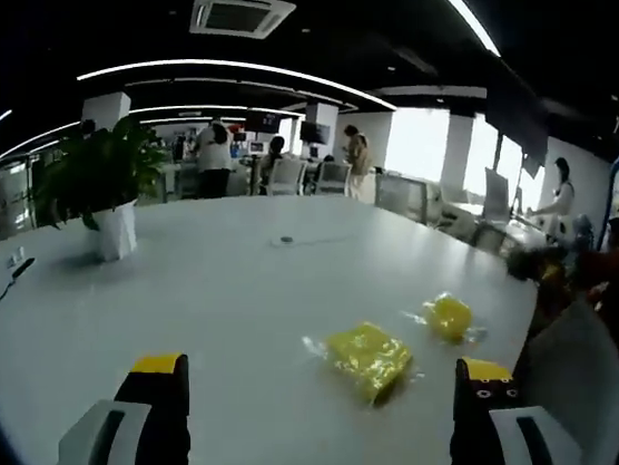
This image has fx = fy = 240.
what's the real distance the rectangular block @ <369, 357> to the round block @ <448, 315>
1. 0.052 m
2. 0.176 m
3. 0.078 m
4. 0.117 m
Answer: 2.
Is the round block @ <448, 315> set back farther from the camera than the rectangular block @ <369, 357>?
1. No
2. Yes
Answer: 2.
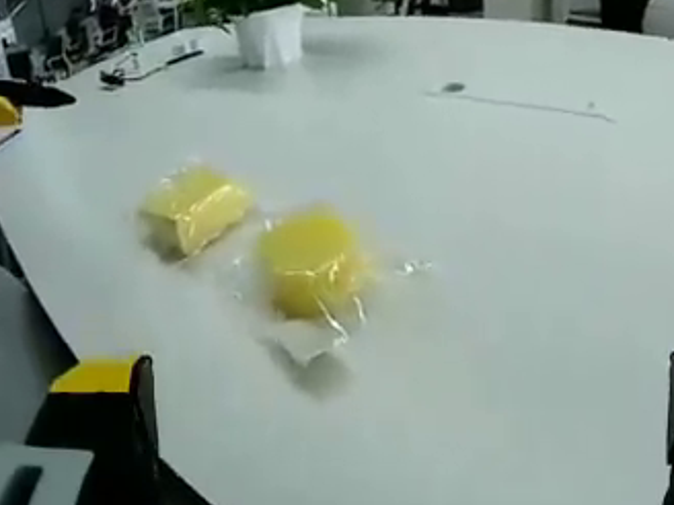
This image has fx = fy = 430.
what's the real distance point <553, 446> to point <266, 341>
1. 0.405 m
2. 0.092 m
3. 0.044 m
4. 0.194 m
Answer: 4.
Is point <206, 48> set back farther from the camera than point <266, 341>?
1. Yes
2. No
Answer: 1.
